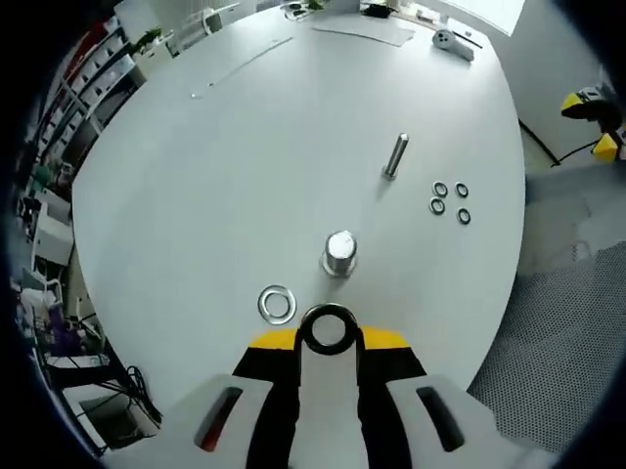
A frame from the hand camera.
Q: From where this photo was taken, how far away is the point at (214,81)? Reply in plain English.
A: Maybe 11.8in.
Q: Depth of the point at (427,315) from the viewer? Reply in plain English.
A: Maybe 7.0in.
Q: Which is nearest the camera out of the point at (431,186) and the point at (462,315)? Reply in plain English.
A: The point at (462,315), I think.
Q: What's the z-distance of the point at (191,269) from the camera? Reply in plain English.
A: 7.8in from the camera.
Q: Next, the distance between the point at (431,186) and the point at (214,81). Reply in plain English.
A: Approximately 18.2in.
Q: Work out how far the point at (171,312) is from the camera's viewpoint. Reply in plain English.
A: About 7.4in.
